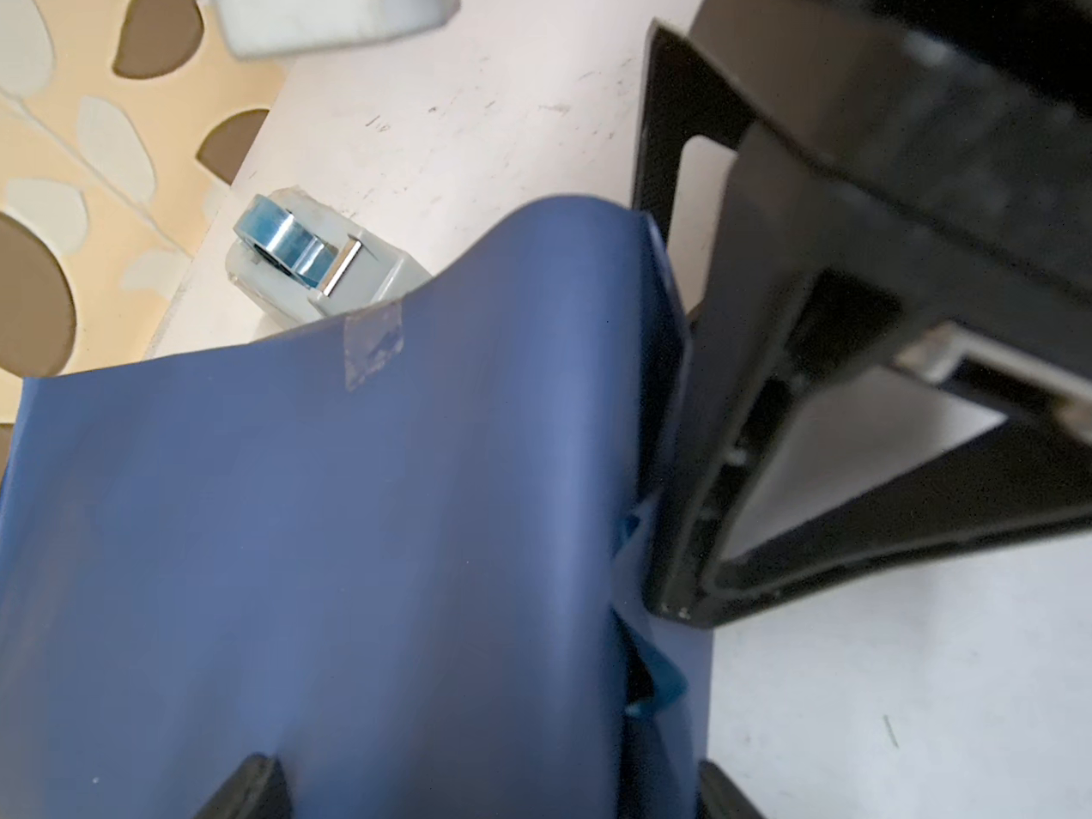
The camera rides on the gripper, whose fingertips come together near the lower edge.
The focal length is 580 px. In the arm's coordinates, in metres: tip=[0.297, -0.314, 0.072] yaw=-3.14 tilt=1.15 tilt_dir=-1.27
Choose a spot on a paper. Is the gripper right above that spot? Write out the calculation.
Paper: at (331, 578)
Going straight down, the gripper lands at: (487, 792)
Offset right in the image ≈ -0.025 m
Offset up in the image ≈ 0.035 m
Image right, in the arm's axes = (cos(yaw), sin(yaw)) = (cos(-3.14), sin(-3.14)) = (-1.000, -0.002)
Image up, in the arm's axes = (-sin(yaw), cos(yaw)) = (0.002, -1.000)
Move = offset right × image right + offset up × image up = -0.025 × (-1.000, -0.002) + 0.035 × (0.002, -1.000) = (0.025, -0.035) m
Goal = tip + move = (0.297, -0.314) + (0.025, -0.035) = (0.322, -0.349) m
Length of the move = √(0.025² + (-0.035)²) = 0.043 m
Lined up (within 0.02 m)? 0.043 ≥ 0.02, so no
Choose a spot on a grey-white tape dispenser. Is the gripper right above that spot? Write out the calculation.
Grey-white tape dispenser: at (308, 265)
Going straight down, the gripper lands at: (487, 792)
Offset right in the image ≈ -0.104 m
Offset up in the image ≈ 0.208 m
Image right, in the arm's axes = (cos(yaw), sin(yaw)) = (cos(-3.14), sin(-3.14)) = (-1.000, -0.002)
Image up, in the arm's axes = (-sin(yaw), cos(yaw)) = (0.002, -1.000)
Move = offset right × image right + offset up × image up = -0.104 × (-1.000, -0.002) + 0.208 × (0.002, -1.000) = (0.104, -0.208) m
Goal = tip + move = (0.297, -0.314) + (0.104, -0.208) = (0.401, -0.522) m
Length of the move = √(0.104² + (-0.208)²) = 0.233 m
Lined up (within 0.02 m)? 0.233 ≥ 0.02, so no
